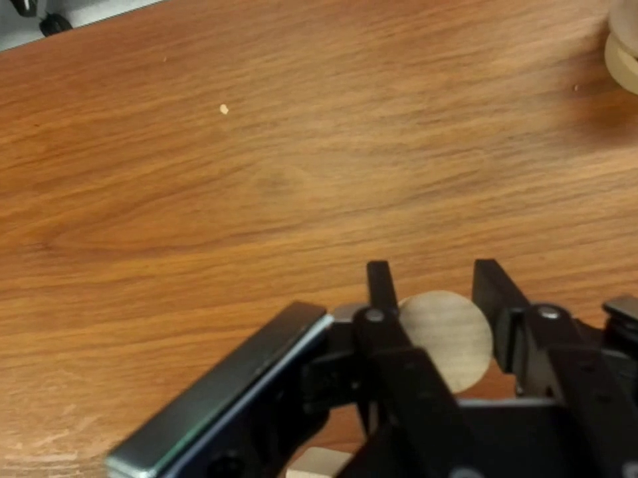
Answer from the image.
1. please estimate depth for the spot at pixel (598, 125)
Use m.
0.194
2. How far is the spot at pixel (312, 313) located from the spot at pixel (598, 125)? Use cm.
15.3
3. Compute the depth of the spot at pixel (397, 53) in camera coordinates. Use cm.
22.6
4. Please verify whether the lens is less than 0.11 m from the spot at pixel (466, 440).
yes
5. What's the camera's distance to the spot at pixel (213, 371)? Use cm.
10.3
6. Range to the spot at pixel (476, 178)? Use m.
0.207
